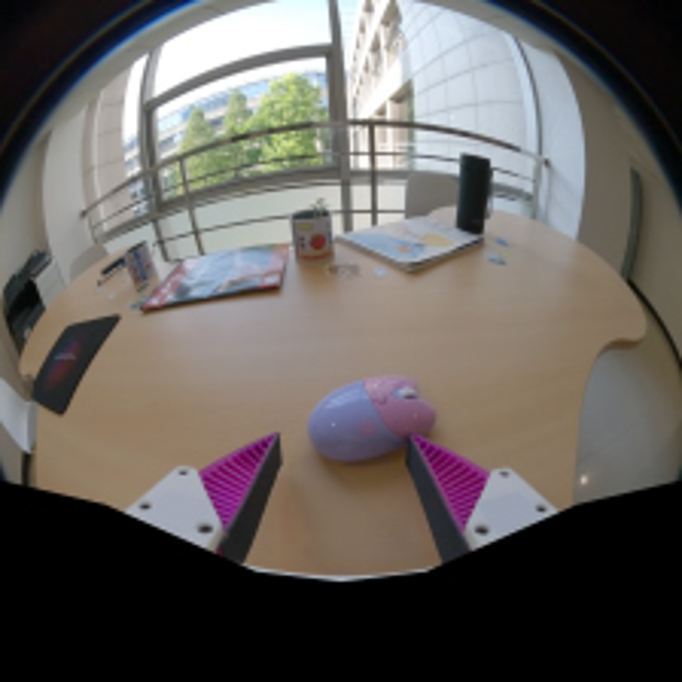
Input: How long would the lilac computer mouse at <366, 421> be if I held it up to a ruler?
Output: 3.7 inches
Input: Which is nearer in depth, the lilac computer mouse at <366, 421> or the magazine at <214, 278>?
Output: The lilac computer mouse
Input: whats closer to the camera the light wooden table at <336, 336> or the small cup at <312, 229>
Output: The light wooden table
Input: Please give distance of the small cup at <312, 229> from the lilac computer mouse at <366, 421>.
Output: 13.5 inches
